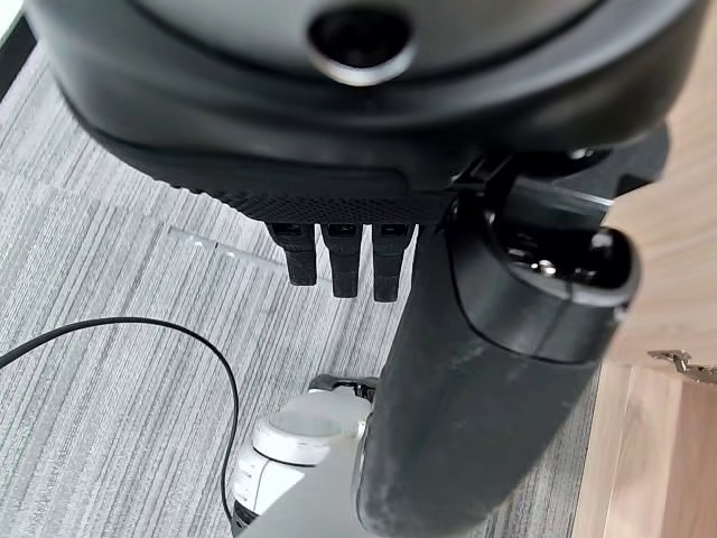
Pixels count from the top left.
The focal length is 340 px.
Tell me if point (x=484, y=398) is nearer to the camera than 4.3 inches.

yep

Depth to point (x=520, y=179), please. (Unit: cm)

5.7

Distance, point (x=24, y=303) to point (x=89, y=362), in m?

0.134

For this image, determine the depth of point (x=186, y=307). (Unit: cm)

56.1

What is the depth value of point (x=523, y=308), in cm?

5.5

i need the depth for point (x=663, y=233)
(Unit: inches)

14.6

